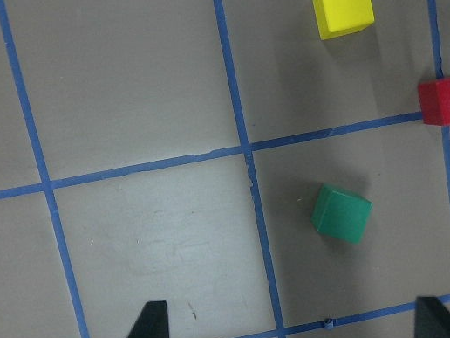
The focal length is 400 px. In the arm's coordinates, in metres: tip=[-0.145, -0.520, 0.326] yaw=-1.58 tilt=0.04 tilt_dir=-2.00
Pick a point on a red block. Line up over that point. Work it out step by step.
Red block: at (439, 95)
Spot straight below the gripper: (257, 177)
Error right in the image: about 0.195 m
Error up in the image: about 0.094 m
Image right, in the arm's axes = (cos(yaw), sin(yaw)) = (cos(-1.58), sin(-1.58)) = (-0.009, -1.000)
Image up, in the arm's axes = (-sin(yaw), cos(yaw)) = (1.000, -0.009)
Move = error right * image right + error up * image up = 0.195 * (-0.009, -1.000) + 0.094 * (1.000, -0.009) = (0.092, -0.196) m
Target = tip + move = (-0.145, -0.520) + (0.092, -0.196) = (-0.053, -0.716) m
Length of the move = sqrt(0.092^2 + (-0.196)^2) = 0.217 m
Lined up before the move (within 0.02 m)? 0.217 >= 0.02, so no
